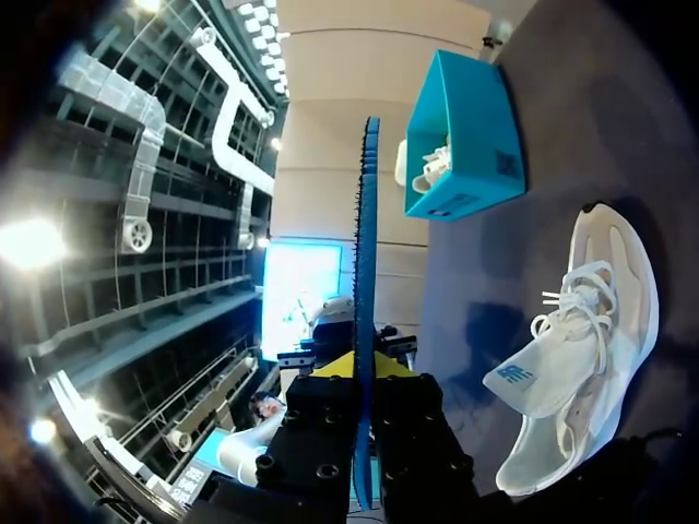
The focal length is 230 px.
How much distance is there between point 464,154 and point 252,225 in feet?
22.346

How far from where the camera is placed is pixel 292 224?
196.8cm

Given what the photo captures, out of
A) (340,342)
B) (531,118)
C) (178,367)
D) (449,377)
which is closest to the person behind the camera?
(340,342)

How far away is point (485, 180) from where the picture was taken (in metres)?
0.294

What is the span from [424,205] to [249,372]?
8.026m

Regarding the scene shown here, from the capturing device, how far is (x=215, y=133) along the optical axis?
3.211 meters

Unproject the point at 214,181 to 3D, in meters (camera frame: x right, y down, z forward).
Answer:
(-3.641, -2.096, 4.410)

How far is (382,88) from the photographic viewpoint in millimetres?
1722

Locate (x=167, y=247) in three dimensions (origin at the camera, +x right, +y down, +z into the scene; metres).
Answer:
(-4.289, -0.459, 3.612)

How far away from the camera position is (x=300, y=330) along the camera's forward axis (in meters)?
1.817

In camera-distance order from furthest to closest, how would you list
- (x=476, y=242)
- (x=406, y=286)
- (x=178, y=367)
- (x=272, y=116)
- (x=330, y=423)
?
(x=272, y=116) → (x=178, y=367) → (x=406, y=286) → (x=476, y=242) → (x=330, y=423)

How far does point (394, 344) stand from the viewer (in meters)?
0.219

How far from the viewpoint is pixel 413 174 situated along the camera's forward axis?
645 millimetres

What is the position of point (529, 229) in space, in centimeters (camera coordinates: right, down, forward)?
(25.8, -6.1, 29.3)

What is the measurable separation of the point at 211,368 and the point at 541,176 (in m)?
7.231

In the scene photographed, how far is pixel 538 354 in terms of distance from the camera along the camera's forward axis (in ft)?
0.384

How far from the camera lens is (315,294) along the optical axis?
6.037ft

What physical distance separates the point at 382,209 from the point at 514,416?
6.170 ft

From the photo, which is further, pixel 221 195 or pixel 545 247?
pixel 221 195

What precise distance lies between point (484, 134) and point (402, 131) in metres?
1.958

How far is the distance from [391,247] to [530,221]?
172.7cm

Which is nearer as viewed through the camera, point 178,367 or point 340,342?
point 340,342

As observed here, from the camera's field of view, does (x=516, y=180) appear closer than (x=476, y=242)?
Yes
